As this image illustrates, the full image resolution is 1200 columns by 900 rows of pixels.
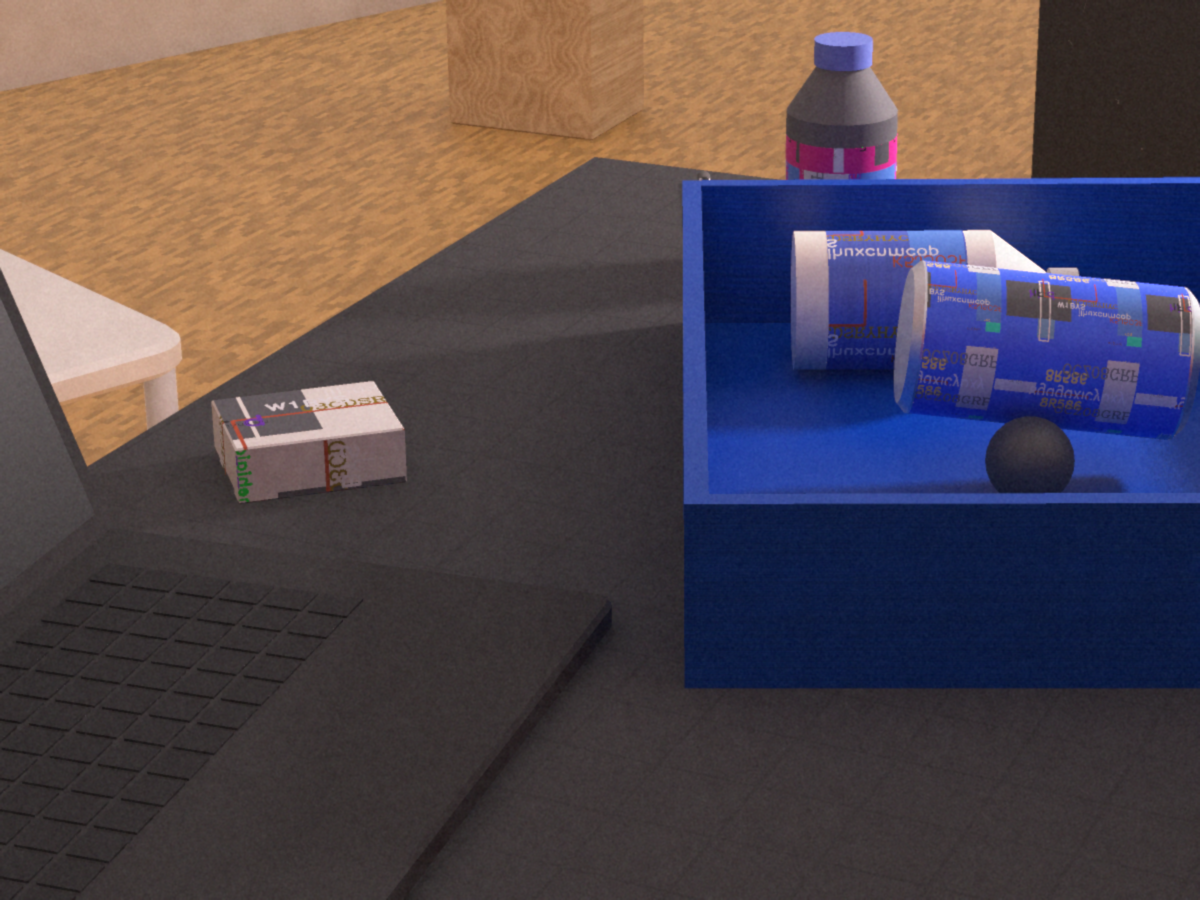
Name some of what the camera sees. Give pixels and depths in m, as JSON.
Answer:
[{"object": "ball", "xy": [1029, 457], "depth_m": 1.157}, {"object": "box", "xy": [308, 442], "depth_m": 1.197}]

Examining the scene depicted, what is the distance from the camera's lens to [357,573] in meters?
1.103

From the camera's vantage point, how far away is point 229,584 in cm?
109.5

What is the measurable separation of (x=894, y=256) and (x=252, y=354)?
241.7 cm

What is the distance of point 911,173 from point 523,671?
3405mm

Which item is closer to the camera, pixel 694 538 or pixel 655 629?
pixel 694 538

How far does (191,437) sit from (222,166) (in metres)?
3.224

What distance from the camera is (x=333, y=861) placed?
899 mm

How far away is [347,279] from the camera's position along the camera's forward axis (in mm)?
3913

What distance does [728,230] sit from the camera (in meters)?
1.375

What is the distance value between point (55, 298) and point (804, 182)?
1.237 metres

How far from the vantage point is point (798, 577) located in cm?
101.5

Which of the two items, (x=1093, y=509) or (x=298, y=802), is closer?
(x=298, y=802)

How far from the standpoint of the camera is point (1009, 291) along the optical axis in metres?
1.170

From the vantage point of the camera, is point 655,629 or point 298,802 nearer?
point 298,802

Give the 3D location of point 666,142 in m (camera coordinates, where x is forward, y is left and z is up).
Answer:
(4.527, -0.109, 0.502)

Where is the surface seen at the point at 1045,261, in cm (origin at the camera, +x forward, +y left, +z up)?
(137.6, -22.1, 9.4)

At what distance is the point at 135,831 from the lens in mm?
917
